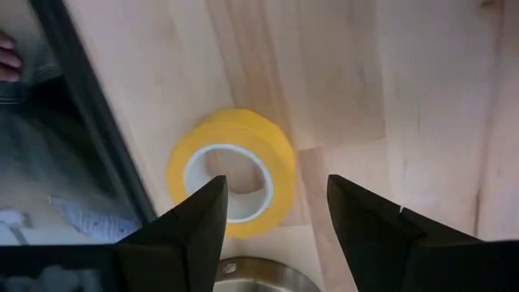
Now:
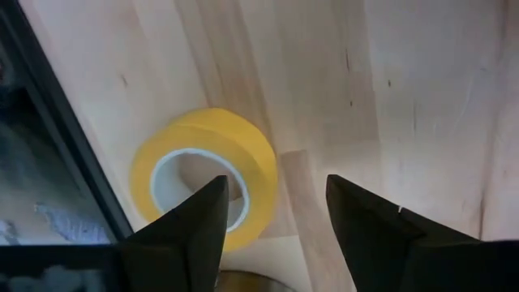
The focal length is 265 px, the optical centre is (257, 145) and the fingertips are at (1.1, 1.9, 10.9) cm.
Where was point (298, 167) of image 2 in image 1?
[313, 163]
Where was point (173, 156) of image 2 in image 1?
[205, 152]
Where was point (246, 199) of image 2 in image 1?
[269, 189]
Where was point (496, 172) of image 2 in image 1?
[491, 171]
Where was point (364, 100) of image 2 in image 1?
[374, 105]
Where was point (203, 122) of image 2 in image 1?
[231, 121]
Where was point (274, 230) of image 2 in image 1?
[291, 219]
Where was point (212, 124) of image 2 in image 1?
[240, 123]
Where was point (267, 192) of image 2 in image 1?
[287, 184]
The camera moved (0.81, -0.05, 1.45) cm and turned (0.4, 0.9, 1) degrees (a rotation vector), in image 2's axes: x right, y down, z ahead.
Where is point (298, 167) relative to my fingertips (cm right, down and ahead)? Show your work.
In image 1: (313, 163)
Lens distortion: small
Without the rotation = (313, 163) rotated by (-0.4, -0.9, -1) degrees = (309, 164)
Parallax in x = 309 - 298 = 11 px
Pixels from centre = 309 - 257 = 52 px
Depth = (focal length · move right - pixels from centre · move ahead) / parallax = (265 · 0.81 - 52 · 1.45) / 11 = (214.65 - 75.4) / 11 = 139.25 / 11 = 12.7 cm
Right of the camera = (x - centre x) · depth / focal length = (298 - 257) · 12.7 / 265 = 2.0 cm
Down from the camera = (y - centre y) · depth / focal length = (167 - 145) · 12.7 / 265 = 1.1 cm
Offset = (right, down, depth) - fingertips = (2.0, 1.1, 12.7) - (1.1, 1.9, 10.9) = (0.9, -0.8, 1.8) cm
If I closed now, would that point be between the fingertips? no
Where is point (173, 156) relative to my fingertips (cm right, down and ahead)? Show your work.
In image 1: (205, 152)
Lens distortion: small
Without the rotation = (205, 152) rotated by (-0.4, -0.9, -1) degrees = (201, 155)
Parallax in x = 201 - 173 = 28 px
Pixels from centre = 201 - 257 = -56 px
Depth = (focal length · move right - pixels from centre · move ahead) / parallax = (265 · 0.81 - (-56) · 1.45) / 28 = (214.65 - (-81.2)) / 28 = 295.85 / 28 = 10.6 cm
Right of the camera = (x - centre x) · depth / focal length = (173 - 257) · 10.6 / 265 = -3.4 cm
Down from the camera = (y - centre y) · depth / focal length = (156 - 145) · 10.6 / 265 = 0.4 cm
Offset = (right, down, depth) - fingertips = (-3.4, 0.4, 10.6) - (1.1, 1.9, 10.9) = (-4.5, -1.5, -0.3) cm
If I closed now, would that point be between the fingertips? maybe
